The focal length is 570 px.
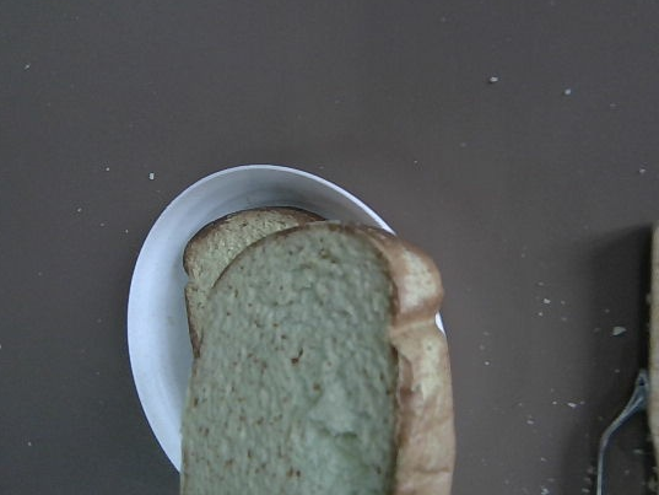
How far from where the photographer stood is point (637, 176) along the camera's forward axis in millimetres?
226

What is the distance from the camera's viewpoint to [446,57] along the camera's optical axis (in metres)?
0.26

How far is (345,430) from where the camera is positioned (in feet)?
0.45

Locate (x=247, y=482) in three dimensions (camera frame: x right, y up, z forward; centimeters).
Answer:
(-2.2, -6.2, 15.1)

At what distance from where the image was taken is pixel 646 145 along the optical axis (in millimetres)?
223

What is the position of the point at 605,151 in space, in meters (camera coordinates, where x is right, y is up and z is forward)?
(0.114, 0.040, 0.231)

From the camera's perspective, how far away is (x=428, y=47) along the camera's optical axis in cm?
26.3

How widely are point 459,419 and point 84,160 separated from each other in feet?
0.96

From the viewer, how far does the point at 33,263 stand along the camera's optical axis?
430 mm

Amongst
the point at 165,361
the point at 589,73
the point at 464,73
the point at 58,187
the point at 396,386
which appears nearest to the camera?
the point at 396,386

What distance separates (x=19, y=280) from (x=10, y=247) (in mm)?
26

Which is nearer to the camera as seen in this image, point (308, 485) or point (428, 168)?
point (308, 485)

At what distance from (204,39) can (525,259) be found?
21.8 cm

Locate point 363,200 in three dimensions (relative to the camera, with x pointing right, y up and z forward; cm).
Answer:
(1.7, 2.3, 28.5)

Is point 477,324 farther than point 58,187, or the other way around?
point 58,187

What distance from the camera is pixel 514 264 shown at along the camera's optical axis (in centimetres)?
25.3

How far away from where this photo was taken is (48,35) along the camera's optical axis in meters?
0.40

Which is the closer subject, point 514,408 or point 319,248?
point 319,248

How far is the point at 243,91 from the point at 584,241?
19.5cm

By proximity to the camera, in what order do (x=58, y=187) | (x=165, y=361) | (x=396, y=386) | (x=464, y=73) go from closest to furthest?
(x=396, y=386) → (x=464, y=73) → (x=165, y=361) → (x=58, y=187)

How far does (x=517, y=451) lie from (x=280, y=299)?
16.9 cm

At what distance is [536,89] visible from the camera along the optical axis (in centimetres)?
24.2

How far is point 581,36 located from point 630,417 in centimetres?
16.1
